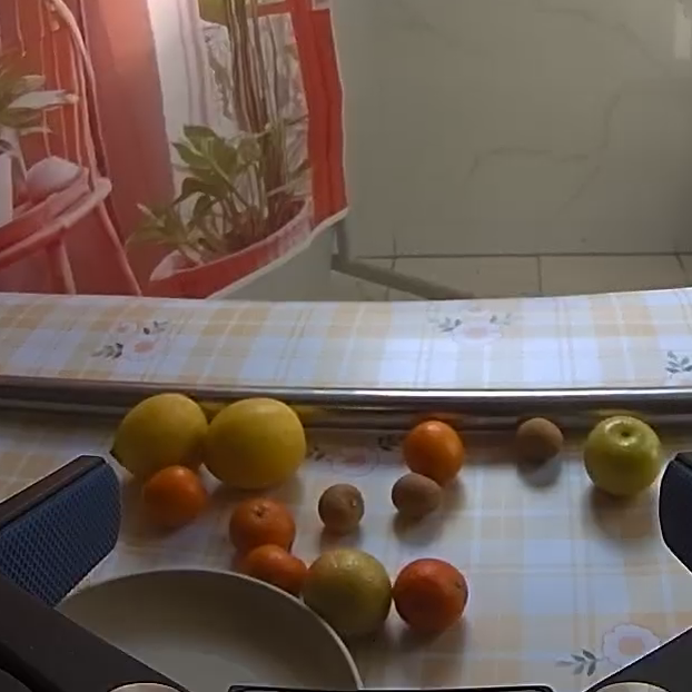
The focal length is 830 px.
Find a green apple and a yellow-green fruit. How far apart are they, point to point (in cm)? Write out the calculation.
Green apple: at (623, 454), depth ~ 45.9 cm
Yellow-green fruit: at (258, 434), depth ~ 49.3 cm
Offset across the image ~ 21.5 cm
Depth offset = 49.3 - 45.9 = 3.4 cm
Total distance = sqrt(offset across the image**2 + depth offset**2) = sqrt(21.5**2 + 3.4**2) = 21.8 cm
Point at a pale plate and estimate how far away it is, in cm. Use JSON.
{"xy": [215, 630], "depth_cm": 40.4}
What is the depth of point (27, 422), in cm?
57.9
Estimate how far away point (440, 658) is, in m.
0.389
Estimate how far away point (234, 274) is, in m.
1.329
